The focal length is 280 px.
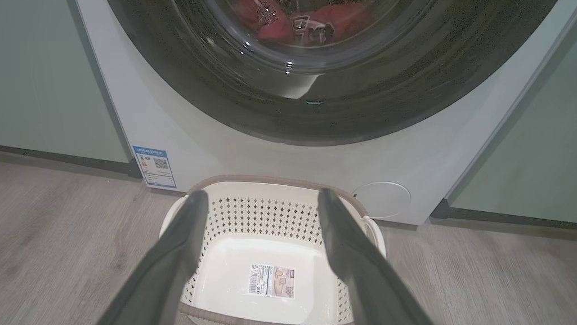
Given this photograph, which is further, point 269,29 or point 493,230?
point 493,230

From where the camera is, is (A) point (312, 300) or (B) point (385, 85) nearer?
(B) point (385, 85)

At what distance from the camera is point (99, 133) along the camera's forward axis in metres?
0.54

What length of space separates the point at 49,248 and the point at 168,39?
50.5 centimetres

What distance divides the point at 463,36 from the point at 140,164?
0.59 meters

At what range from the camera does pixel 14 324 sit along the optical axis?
0.41 metres

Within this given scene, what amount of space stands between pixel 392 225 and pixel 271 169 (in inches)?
12.77

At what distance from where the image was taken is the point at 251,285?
0.50 m

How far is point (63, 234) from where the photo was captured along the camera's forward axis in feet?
1.79

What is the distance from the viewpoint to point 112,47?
0.41m

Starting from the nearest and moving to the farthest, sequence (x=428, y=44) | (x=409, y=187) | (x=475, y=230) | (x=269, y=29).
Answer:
(x=428, y=44) → (x=269, y=29) → (x=409, y=187) → (x=475, y=230)

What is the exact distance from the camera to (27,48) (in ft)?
1.41

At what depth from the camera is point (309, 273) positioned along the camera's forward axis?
0.53 m

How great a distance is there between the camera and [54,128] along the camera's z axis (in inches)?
21.46

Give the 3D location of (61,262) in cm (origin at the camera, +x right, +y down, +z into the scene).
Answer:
(-45.7, 19.9, 50.1)

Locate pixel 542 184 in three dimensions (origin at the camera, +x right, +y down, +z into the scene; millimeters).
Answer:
(476, 41, 522)

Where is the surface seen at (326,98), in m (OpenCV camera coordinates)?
(0.054, -0.091, 0.405)

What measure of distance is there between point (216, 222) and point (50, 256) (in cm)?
35.0

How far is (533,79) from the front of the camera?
15.67 inches

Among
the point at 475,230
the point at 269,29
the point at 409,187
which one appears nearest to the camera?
the point at 269,29

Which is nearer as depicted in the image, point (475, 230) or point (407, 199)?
point (407, 199)

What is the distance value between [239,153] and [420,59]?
0.32 meters

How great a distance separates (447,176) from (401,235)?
189mm
